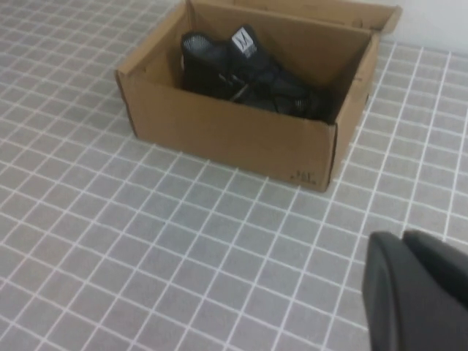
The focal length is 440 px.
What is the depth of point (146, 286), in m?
0.538
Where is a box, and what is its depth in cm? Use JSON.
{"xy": [324, 40], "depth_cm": 68.0}
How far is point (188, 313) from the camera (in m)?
0.512
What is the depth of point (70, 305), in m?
0.528
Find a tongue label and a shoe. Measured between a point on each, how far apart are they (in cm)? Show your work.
Tongue label: pixel (243, 40), depth: about 68.1 cm
Shoe: pixel (235, 69), depth: about 68.6 cm
Offset across the image: about 4.5 cm
Depth offset = 68.6 - 68.1 = 0.5 cm
Total distance = sqrt(offset across the image^2 + depth offset^2) = sqrt(4.5^2 + 0.5^2) = 4.5 cm
